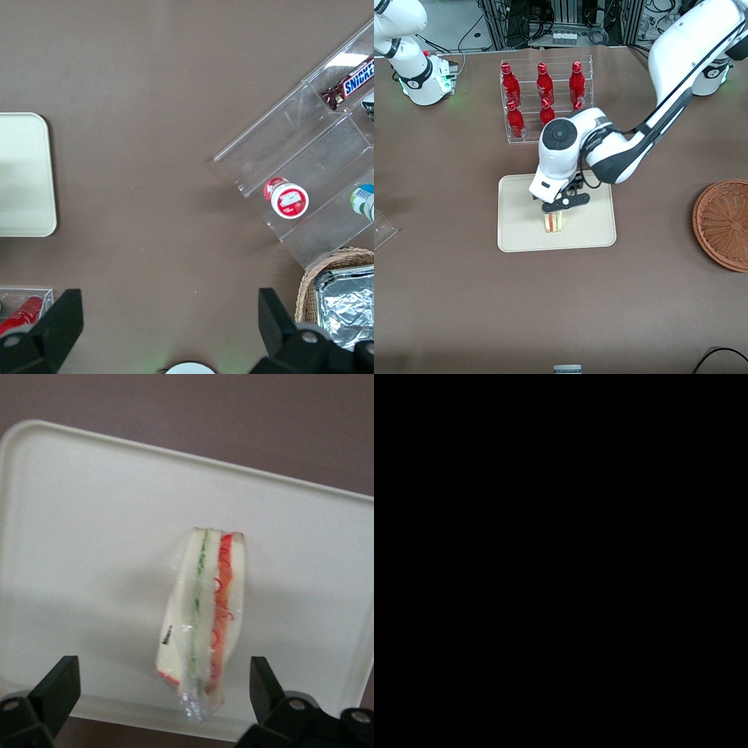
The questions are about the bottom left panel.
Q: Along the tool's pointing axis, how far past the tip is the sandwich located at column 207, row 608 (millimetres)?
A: Close to 70 millimeters.
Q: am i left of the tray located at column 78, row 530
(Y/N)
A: N
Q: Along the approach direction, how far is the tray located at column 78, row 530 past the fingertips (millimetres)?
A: 124 millimeters in the pointing direction.
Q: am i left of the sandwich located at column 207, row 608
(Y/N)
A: Y
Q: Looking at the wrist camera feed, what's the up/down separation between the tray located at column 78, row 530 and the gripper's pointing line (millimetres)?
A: I'd say 65 millimeters up.
